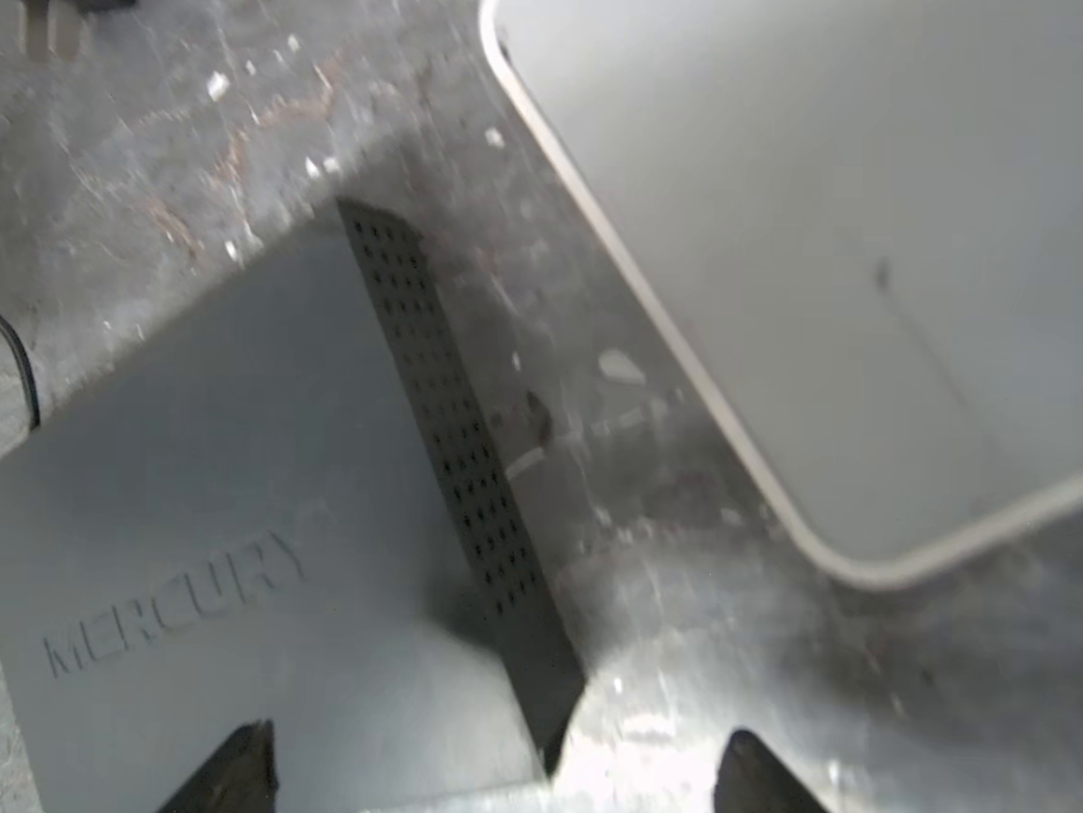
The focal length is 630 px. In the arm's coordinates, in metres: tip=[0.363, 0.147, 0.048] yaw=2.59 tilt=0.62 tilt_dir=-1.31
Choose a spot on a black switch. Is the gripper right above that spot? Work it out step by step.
Black switch: pixel (239, 497)
Where the gripper would land: (523, 715)
Gap right in the picture: about -0.065 m
Gap up in the picture: about 0.029 m
Picture right, in the arm's axes = (cos(yaw), sin(yaw)) = (cos(2.59), sin(2.59)) = (-0.852, 0.524)
Picture up, in the arm's axes = (-sin(yaw), cos(yaw)) = (-0.524, -0.852)
Move = gap right * picture right + gap up * picture up = -0.065 * (-0.852, 0.524) + 0.029 * (-0.524, -0.852) = (0.040, -0.059) m
Goal = tip + move = (0.363, 0.147) + (0.040, -0.059) = (0.403, 0.088) m
Length of the move = sqrt(0.040^2 + (-0.059)^2) = 0.071 m
Lined up (within 0.02 m)? 0.071 >= 0.02, so no
